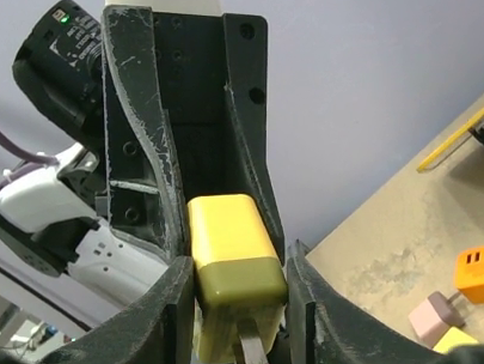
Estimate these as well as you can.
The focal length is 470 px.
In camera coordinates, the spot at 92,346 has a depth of 7.6 cm.
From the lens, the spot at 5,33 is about 76.1 cm away.
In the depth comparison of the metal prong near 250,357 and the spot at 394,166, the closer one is the metal prong near 250,357.
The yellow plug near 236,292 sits 12.9 cm from the camera.
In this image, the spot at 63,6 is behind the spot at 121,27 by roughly 7.9 cm.
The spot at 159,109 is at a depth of 18.9 cm.
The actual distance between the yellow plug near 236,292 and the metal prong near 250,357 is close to 2.2 cm.
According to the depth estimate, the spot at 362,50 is 74.5 cm from the camera.
